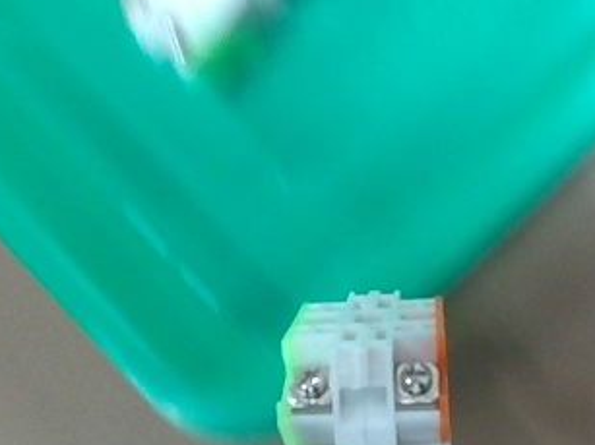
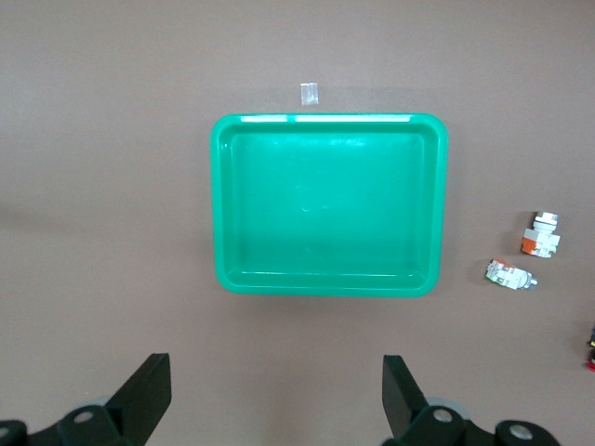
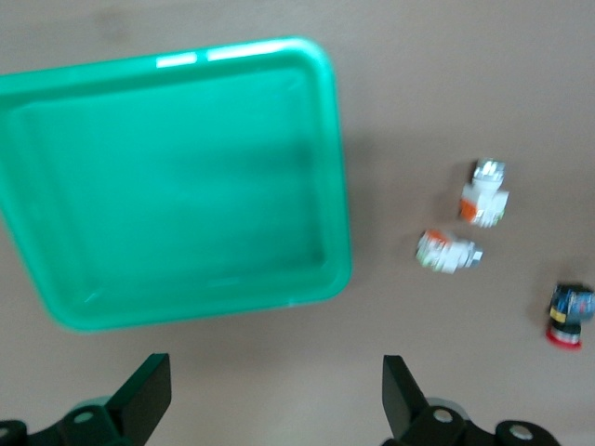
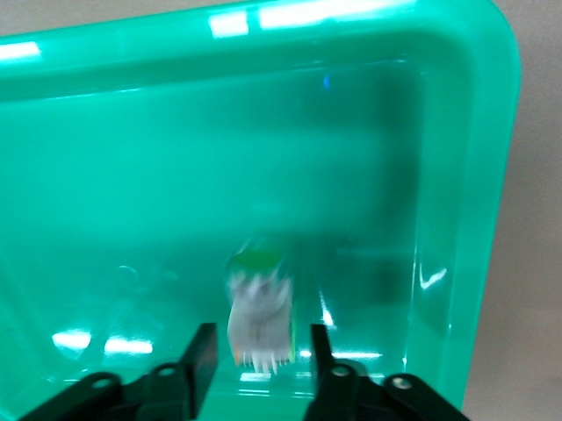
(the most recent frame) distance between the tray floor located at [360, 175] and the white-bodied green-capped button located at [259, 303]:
84 millimeters
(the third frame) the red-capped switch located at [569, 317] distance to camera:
440 millimeters
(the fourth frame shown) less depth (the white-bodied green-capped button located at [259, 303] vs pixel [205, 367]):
pixel [205, 367]
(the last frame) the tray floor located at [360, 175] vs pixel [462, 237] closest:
pixel [462, 237]
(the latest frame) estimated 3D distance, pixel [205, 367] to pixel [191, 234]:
76 millimeters
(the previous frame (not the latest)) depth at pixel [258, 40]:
313 millimeters
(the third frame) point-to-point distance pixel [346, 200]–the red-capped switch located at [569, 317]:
320 millimeters
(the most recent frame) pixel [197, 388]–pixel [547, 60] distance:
184 millimeters
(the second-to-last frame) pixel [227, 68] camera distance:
326 millimeters
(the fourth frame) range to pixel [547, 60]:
131 millimeters
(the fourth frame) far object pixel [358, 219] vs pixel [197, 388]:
pixel [358, 219]
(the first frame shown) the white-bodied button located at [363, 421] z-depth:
126 millimeters
